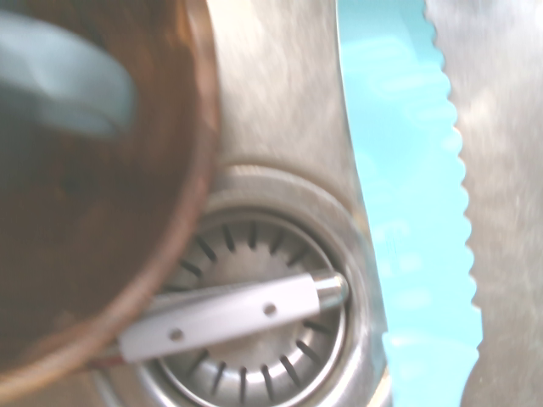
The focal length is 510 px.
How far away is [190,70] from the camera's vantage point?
0.153 metres

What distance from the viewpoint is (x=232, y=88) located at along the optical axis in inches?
8.22

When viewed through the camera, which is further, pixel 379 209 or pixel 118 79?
pixel 379 209

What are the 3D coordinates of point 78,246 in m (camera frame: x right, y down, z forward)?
(-0.068, 0.017, 0.182)

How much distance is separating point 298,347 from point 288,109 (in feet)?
0.325

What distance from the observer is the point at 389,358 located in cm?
21.1

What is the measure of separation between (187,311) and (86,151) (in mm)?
69

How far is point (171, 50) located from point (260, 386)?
137 mm

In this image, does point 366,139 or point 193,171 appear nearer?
point 193,171

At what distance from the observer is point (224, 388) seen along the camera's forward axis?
21.2 centimetres

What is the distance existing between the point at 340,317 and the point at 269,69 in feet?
0.348

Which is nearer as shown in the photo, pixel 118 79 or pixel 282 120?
pixel 118 79

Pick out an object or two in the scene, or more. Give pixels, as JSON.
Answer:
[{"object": "turquoise knife", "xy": [408, 211]}]

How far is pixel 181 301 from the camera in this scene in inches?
7.67

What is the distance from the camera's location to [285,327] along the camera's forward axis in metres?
0.216

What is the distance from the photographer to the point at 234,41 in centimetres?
20.9

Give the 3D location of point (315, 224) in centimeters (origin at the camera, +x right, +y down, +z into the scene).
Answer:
(1.7, 1.0, 20.8)

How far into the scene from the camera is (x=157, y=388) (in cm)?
20.4
